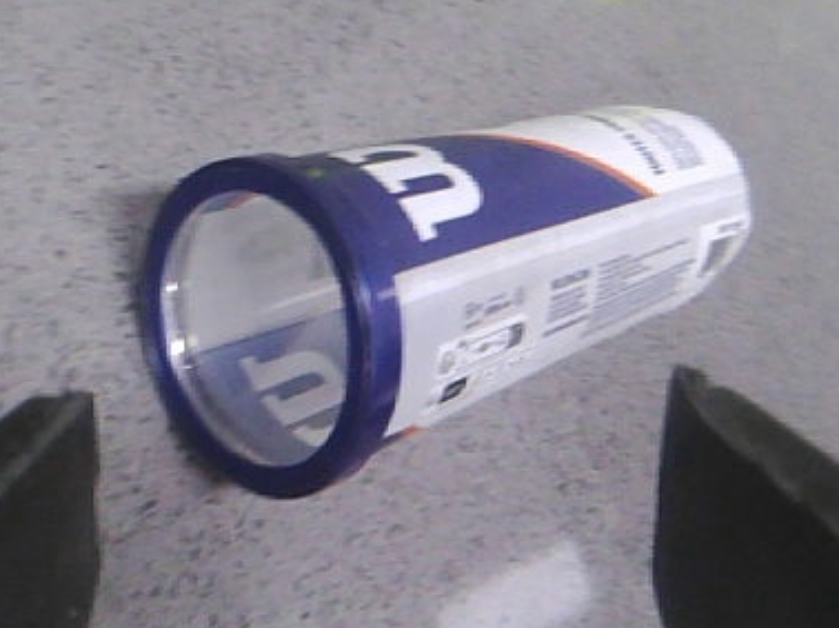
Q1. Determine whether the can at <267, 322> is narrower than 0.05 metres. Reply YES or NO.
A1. NO

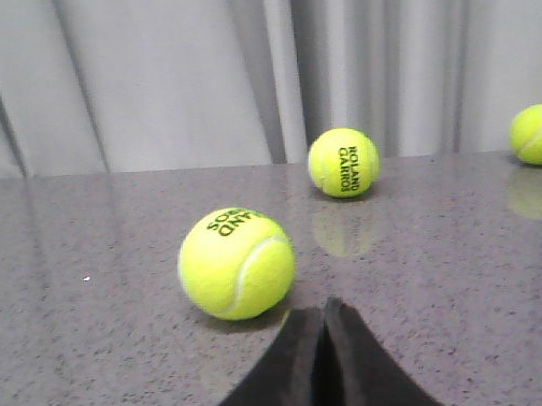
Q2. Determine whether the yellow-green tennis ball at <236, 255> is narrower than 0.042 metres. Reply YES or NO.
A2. NO

